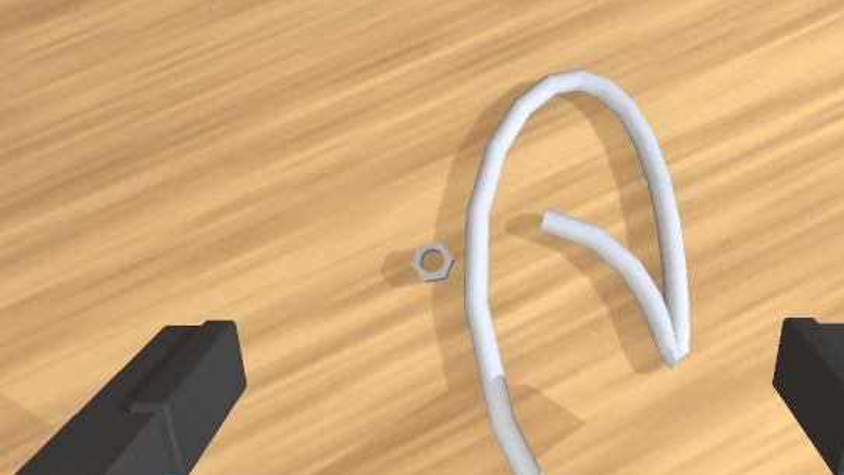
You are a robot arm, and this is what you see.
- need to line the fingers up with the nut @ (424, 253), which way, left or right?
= left
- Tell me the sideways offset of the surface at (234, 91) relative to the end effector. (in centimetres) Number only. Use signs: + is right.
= -8.1
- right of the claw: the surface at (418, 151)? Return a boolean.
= false
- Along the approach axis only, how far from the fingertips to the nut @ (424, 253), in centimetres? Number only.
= 3.9
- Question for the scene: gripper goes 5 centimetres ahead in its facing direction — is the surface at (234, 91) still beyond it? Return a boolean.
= true
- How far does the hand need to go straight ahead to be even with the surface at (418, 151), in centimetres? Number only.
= 6.0
